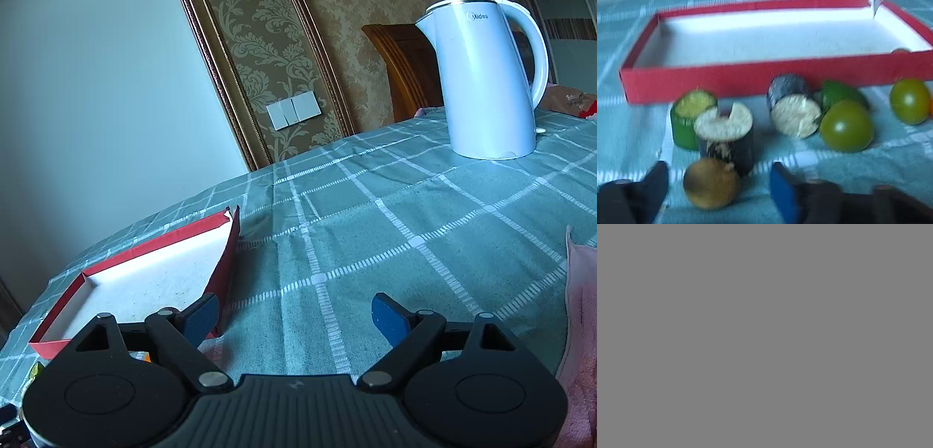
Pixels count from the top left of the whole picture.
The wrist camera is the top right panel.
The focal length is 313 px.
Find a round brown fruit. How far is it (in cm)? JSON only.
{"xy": [711, 183], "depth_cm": 15.4}
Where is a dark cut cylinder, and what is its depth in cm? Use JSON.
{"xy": [727, 139], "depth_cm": 16.7}
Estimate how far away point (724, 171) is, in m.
0.158
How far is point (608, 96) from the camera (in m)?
0.286
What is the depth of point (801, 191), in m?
0.101
